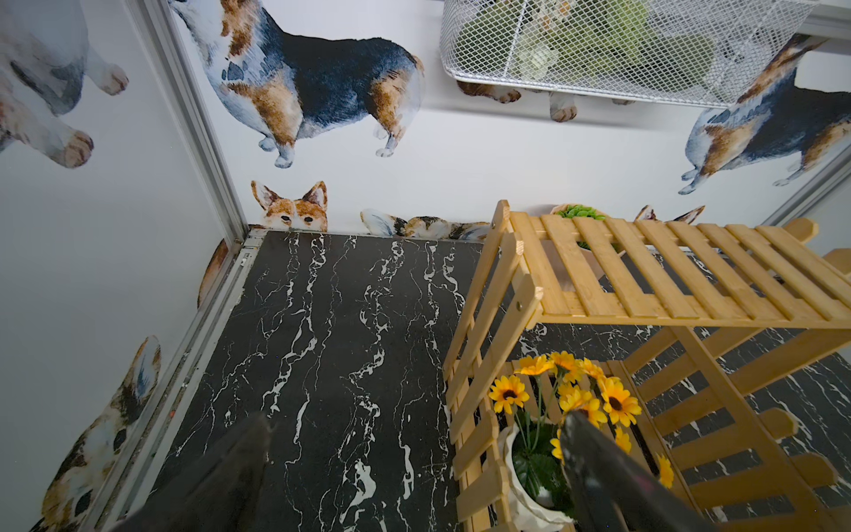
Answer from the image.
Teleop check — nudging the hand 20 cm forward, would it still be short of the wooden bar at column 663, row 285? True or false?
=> False.
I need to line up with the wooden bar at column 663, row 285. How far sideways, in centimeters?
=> For the wooden bar at column 663, row 285: 18 cm right.
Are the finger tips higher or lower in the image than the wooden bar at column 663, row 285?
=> In the image, the finger tips appear lower than the wooden bar at column 663, row 285.
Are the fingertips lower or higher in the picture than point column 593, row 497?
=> In the picture, the fingertips appear higher than point column 593, row 497.
